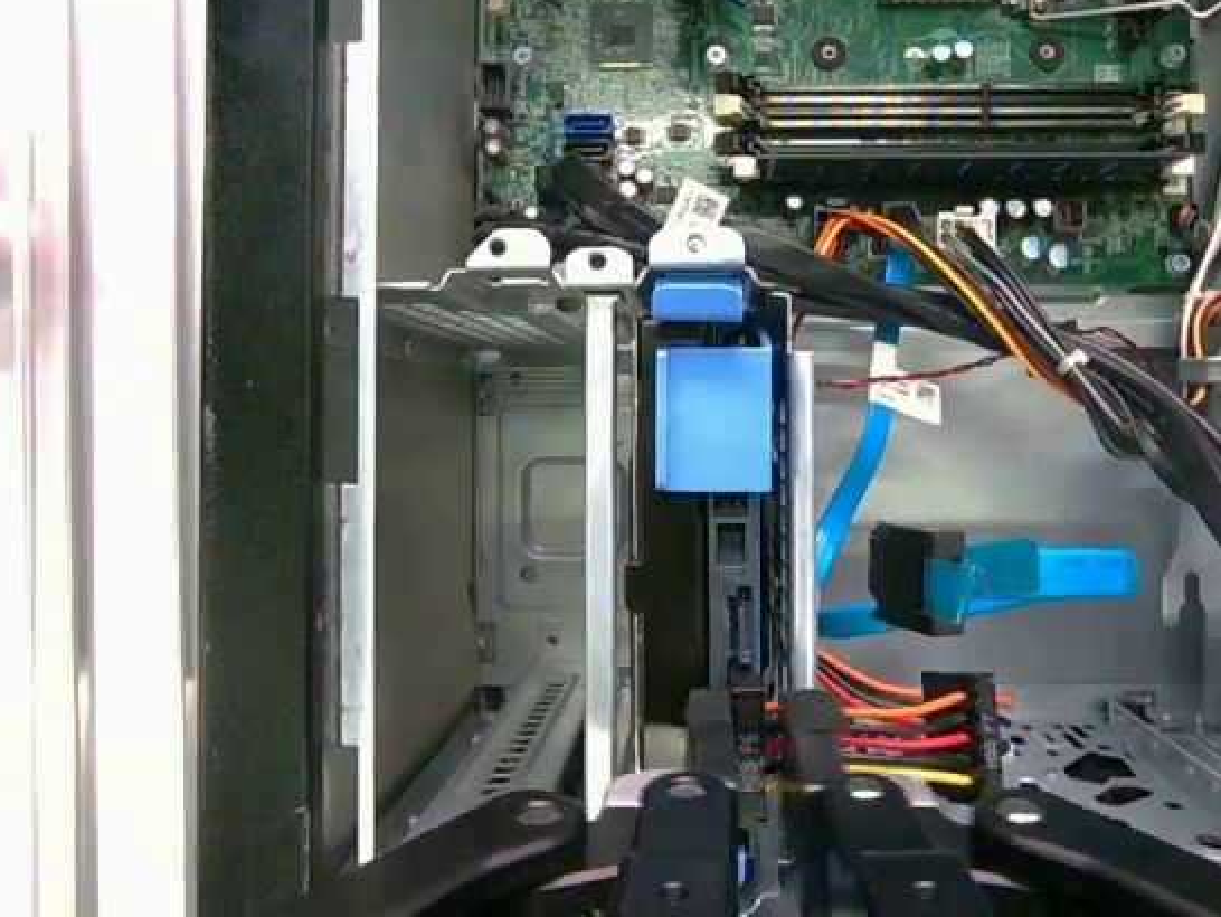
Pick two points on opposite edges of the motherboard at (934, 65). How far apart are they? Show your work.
Actual size ~ 24.2 cm
Endpoints: (484, 65), (1193, 65)
Size in pixels = 1193 - 484 = 709 px
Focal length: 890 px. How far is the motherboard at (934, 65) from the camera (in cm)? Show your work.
Depth = focal length * actual size / size in pixels = 890 * 24.2 / 709 = 30.4 cm
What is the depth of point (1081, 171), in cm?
28.5
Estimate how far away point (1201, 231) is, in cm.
29.9
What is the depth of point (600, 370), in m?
0.17
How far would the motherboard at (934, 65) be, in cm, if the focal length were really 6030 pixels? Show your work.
Depth = focal length * actual size / size in pixels = 6030 * 24.2 / 709 = 205.8 cm
